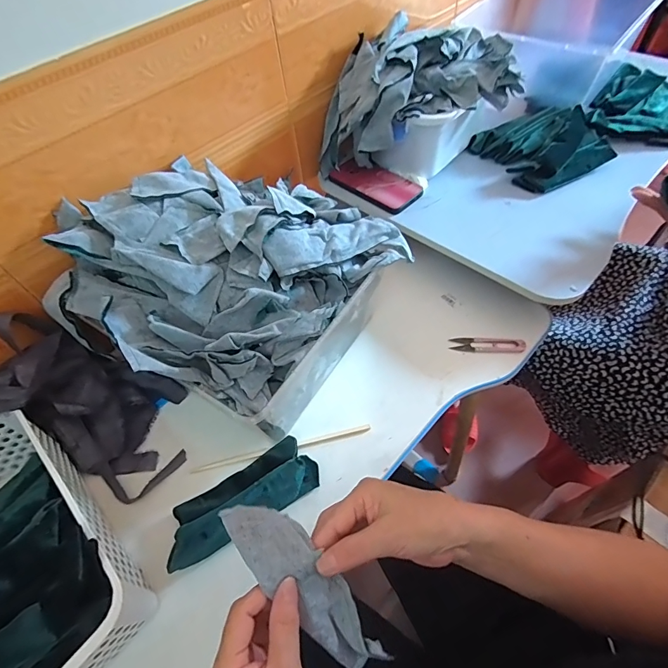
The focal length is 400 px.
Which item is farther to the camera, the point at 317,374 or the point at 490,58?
the point at 490,58

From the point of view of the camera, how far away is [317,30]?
0.606 m

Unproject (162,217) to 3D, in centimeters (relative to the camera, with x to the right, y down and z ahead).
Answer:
(-19.7, -13.4, 45.5)

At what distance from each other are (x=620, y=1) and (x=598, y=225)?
69.6cm

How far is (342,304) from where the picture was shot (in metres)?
0.459

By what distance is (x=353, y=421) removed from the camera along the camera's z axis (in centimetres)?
52.4

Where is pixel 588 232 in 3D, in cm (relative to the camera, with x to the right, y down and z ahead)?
(38.9, -15.5, 60.5)

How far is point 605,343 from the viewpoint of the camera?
0.731 metres

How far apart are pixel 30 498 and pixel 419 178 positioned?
72.7 cm

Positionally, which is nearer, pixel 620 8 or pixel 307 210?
pixel 307 210

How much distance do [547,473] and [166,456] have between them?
101.9 cm

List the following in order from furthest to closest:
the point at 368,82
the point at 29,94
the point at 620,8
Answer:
the point at 620,8 > the point at 368,82 > the point at 29,94

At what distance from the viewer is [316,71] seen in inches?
25.64

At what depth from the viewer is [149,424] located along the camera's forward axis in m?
0.546

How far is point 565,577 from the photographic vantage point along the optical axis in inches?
12.26

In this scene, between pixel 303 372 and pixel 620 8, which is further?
pixel 620 8

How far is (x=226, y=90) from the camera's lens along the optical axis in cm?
55.0

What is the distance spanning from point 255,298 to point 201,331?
0.254 feet

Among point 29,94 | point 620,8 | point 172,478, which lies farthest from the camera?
point 620,8

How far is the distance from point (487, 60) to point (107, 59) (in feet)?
1.776

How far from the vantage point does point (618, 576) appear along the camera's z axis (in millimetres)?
316

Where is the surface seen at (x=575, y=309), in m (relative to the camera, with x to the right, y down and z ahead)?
(0.524, -0.053, 0.860)

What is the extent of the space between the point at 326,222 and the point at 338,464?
0.302 m
